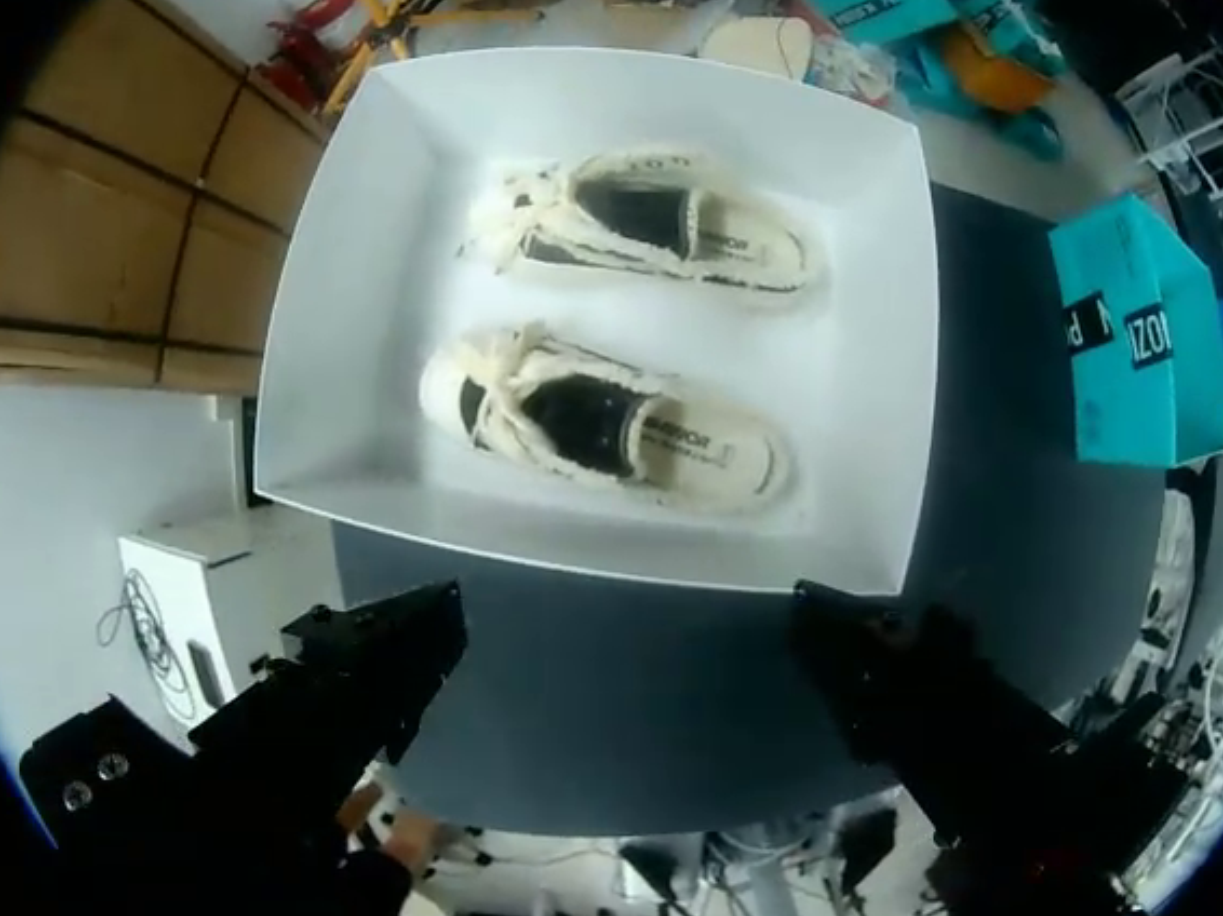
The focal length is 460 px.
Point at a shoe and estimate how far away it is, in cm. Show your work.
Position in the image: (580, 415)
Edge pixels: (583, 485), (627, 363)
Apparent size = √((627 − 583)² + (485 − 363)²) = 130 px
Actual size ≈ 7.1 cm
Distance = focal length × actual size ÷ apparent size = 460 × 7.1 ÷ 130 = 25.1 cm
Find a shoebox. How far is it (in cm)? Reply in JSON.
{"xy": [379, 288], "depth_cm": 30.8}
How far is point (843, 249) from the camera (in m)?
0.327
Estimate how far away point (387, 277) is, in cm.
31.5
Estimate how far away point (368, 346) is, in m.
0.313
